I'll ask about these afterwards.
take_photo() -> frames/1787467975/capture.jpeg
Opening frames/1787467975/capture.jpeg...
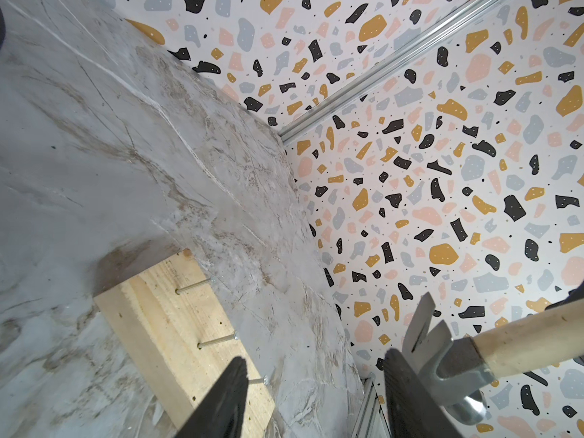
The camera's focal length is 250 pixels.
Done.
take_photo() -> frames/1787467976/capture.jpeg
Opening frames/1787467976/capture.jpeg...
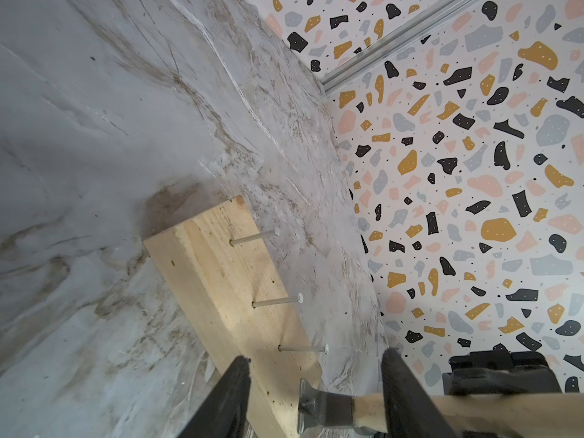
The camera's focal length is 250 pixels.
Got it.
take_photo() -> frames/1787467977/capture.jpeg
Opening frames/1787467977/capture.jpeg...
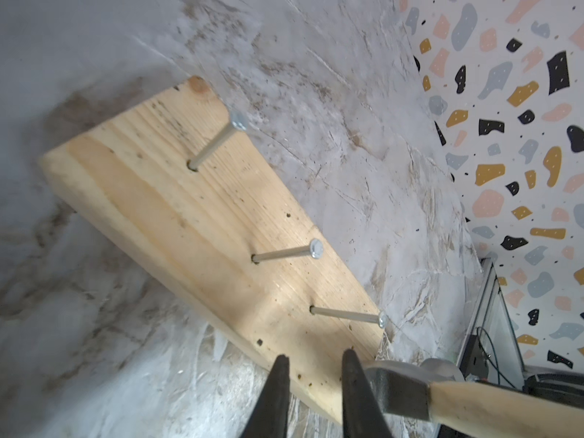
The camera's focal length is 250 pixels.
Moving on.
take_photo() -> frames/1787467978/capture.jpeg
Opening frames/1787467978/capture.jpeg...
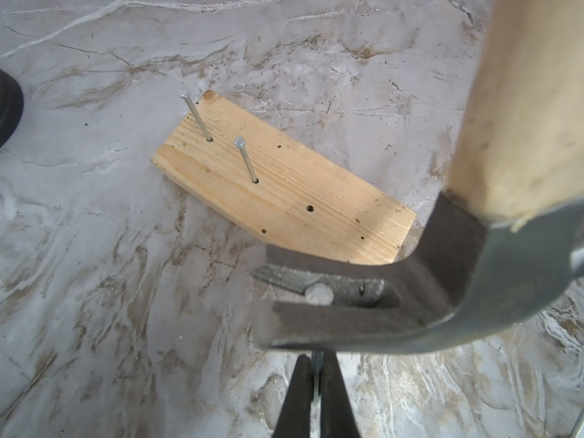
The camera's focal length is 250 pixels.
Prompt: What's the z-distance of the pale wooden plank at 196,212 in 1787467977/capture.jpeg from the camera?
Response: That's 115 mm.

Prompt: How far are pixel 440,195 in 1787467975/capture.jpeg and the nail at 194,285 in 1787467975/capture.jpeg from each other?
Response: About 622 mm apart.

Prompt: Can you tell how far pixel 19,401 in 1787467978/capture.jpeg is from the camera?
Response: Around 195 mm.

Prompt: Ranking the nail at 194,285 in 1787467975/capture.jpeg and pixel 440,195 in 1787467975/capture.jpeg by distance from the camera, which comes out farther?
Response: Pixel 440,195 in 1787467975/capture.jpeg is deeper.

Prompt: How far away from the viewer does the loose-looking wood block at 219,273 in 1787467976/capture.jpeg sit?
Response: It's about 186 mm away.

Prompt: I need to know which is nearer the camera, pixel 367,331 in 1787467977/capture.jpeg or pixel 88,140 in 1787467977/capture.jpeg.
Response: It's pixel 88,140 in 1787467977/capture.jpeg.

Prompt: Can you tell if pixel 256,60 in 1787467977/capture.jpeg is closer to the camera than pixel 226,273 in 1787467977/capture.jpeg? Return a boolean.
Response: False

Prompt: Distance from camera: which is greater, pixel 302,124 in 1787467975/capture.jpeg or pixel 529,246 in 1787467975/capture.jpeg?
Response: That would be pixel 302,124 in 1787467975/capture.jpeg.

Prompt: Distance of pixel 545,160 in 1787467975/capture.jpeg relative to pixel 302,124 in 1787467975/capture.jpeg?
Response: Close to 608 mm.

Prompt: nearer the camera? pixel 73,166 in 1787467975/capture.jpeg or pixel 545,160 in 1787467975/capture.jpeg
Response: Pixel 73,166 in 1787467975/capture.jpeg.

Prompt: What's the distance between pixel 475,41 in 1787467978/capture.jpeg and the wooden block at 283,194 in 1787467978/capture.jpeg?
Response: Best guess: 284 mm.

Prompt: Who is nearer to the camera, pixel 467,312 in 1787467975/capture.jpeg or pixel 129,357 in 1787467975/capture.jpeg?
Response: Pretty sure it's pixel 129,357 in 1787467975/capture.jpeg.

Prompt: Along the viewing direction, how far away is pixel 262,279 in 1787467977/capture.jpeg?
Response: About 129 mm from the camera.

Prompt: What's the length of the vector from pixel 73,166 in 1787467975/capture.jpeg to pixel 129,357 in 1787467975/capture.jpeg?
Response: roughly 168 mm

